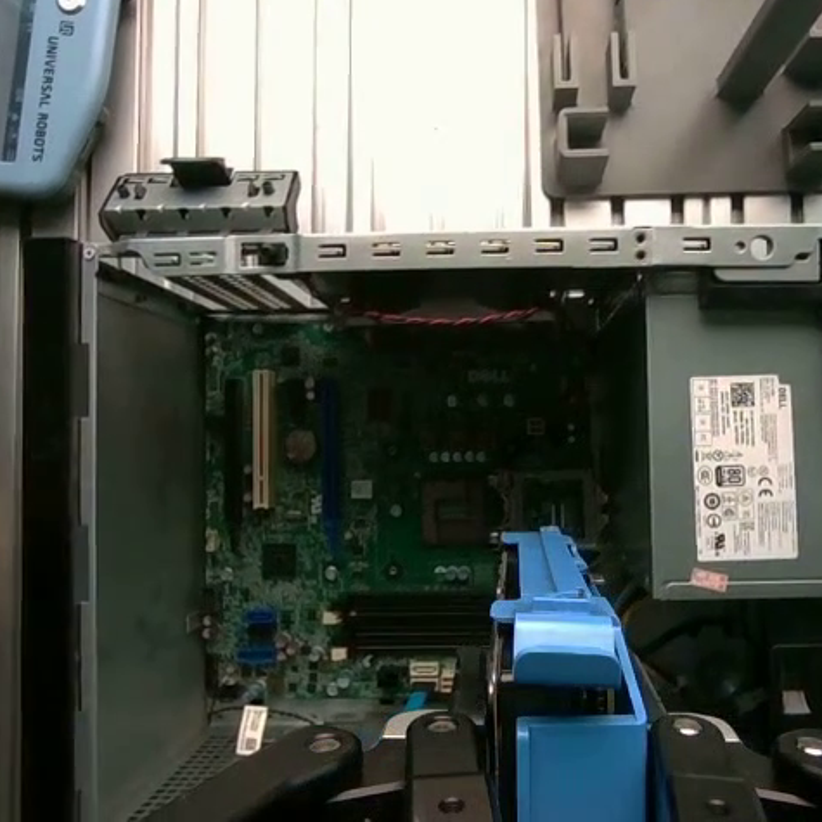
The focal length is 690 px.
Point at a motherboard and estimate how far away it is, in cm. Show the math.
Pixel: (374, 450)
Opposite edges: (207, 509), (600, 512)
Span in pixels = √((600 - 207)² + (512 - 509)²) = 393 px
Physical span ≈ 24.5 cm
Depth = focal length × physical span / span in pixels = 690 × 24.5 / 393 = 43.0 cm
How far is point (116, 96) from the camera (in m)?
0.46
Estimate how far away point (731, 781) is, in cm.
9.5
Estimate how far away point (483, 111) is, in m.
0.46
